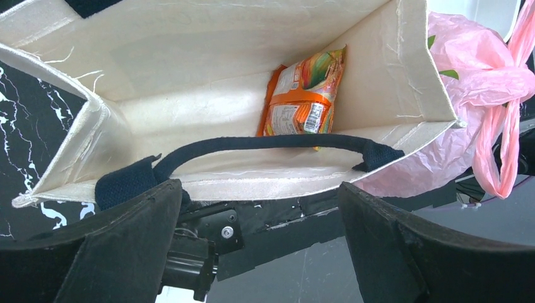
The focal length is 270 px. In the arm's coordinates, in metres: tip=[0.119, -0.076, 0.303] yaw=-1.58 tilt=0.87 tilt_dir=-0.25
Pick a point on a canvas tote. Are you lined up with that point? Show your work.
Canvas tote: at (168, 62)
Spot straight below the gripper: (237, 173)
Offset right in the picture ≈ -0.057 m
Offset up in the picture ≈ 0.119 m
Picture right, in the arm's axes = (cos(yaw), sin(yaw)) = (cos(-1.58), sin(-1.58)) = (-0.009, -1.000)
Picture up, in the arm's axes = (-sin(yaw), cos(yaw)) = (1.000, -0.009)
Move = offset right × picture right + offset up × picture up = -0.057 × (-0.009, -1.000) + 0.119 × (1.000, -0.009) = (0.120, 0.056) m
Goal = tip + move = (0.119, -0.076) + (0.120, 0.056) = (0.239, -0.020) m
Distance to move = √(0.120² + 0.056²) = 0.132 m
Lined up (within 0.02 m)? 0.132 ≥ 0.02, so no
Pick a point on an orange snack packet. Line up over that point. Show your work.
Orange snack packet: at (303, 83)
Spot straight below the gripper: (237, 173)
Offset right in the picture ≈ 0.118 m
Offset up in the picture ≈ 0.104 m
Picture right, in the arm's axes = (cos(yaw), sin(yaw)) = (cos(-1.58), sin(-1.58)) = (-0.009, -1.000)
Picture up, in the arm's axes = (-sin(yaw), cos(yaw)) = (1.000, -0.009)
Move = offset right × picture right + offset up × picture up = 0.118 × (-0.009, -1.000) + 0.104 × (1.000, -0.009) = (0.103, -0.119) m
Goal = tip + move = (0.119, -0.076) + (0.103, -0.119) = (0.222, -0.195) m
Distance to move = √(0.103² + (-0.119)²) = 0.157 m
Lined up before the move (within 0.02 m)? 0.157 ≥ 0.02, so no
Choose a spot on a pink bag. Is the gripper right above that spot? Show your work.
Pink bag: at (494, 83)
Spot straight below the gripper: (237, 173)
Offset right in the picture ≈ 0.276 m
Offset up in the picture ≈ 0.088 m
Picture right, in the arm's axes = (cos(yaw), sin(yaw)) = (cos(-1.58), sin(-1.58)) = (-0.009, -1.000)
Picture up, in the arm's axes = (-sin(yaw), cos(yaw)) = (1.000, -0.009)
Move = offset right × picture right + offset up × picture up = 0.276 × (-0.009, -1.000) + 0.088 × (1.000, -0.009) = (0.086, -0.277) m
Goal = tip + move = (0.119, -0.076) + (0.086, -0.277) = (0.205, -0.353) m
Distance to move = √(0.086² + (-0.277)²) = 0.290 m
Lined up (within 0.02 m)? 0.290 ≥ 0.02, so no
